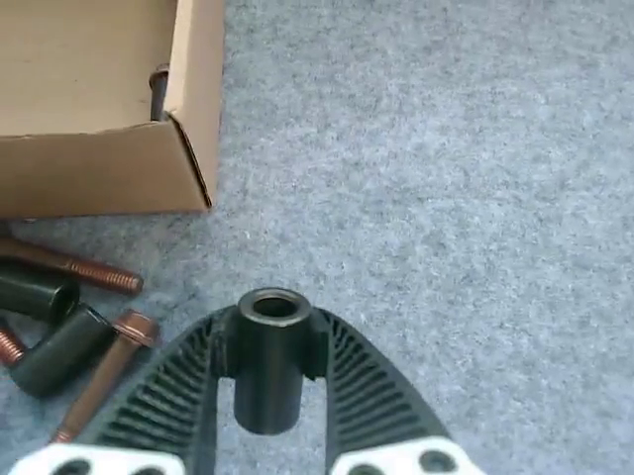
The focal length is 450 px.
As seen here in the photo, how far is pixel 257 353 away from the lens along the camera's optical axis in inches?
4.36

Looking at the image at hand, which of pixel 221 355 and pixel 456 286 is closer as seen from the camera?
pixel 221 355

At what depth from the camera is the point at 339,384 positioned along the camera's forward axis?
0.095 metres

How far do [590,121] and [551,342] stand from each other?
123 mm

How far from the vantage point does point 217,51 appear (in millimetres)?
224

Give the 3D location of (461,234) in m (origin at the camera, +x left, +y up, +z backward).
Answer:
(-0.062, 0.002, -0.203)

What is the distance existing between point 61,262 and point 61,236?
0.072 ft

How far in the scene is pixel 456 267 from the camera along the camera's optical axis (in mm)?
197

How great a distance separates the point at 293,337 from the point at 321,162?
12.4cm

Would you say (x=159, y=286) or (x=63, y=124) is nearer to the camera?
(x=159, y=286)

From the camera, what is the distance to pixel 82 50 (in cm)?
25.9

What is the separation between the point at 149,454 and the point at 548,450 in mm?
153

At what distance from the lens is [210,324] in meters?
0.114

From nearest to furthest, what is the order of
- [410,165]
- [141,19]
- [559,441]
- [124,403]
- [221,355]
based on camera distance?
[124,403] < [221,355] < [559,441] < [410,165] < [141,19]

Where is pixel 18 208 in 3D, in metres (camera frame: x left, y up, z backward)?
(0.132, 0.013, -0.193)

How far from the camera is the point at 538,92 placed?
23.8cm

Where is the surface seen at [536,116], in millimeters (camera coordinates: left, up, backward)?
(-108, 63, -230)

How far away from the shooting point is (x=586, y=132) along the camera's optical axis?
229 mm

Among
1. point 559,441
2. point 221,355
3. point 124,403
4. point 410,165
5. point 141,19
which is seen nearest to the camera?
point 124,403

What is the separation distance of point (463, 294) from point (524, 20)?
0.175 metres

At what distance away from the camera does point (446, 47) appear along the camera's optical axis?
25.2 cm

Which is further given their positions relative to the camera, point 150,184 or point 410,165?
point 410,165

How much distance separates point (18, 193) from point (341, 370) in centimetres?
15.9
